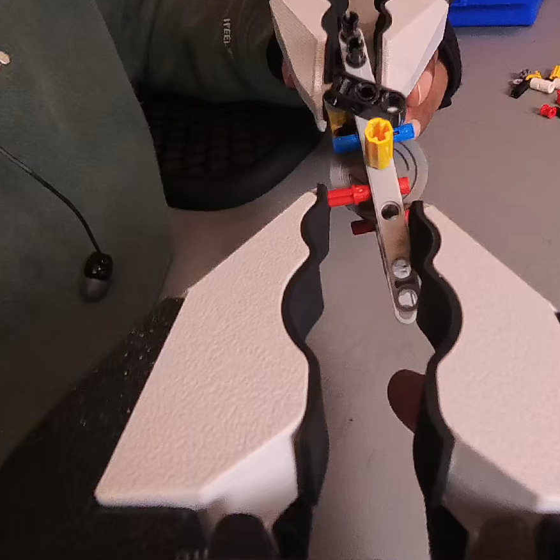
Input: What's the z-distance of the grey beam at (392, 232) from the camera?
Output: Looks like 13.1 cm.
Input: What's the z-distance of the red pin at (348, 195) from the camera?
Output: Looks like 13.5 cm.
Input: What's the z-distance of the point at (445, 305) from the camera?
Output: Looks like 9.6 cm.
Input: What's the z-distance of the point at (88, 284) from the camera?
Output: Looks like 26.5 cm.
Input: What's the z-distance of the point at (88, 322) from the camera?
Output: Looks like 26.0 cm.
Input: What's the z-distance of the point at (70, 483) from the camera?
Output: Looks like 7.2 cm.
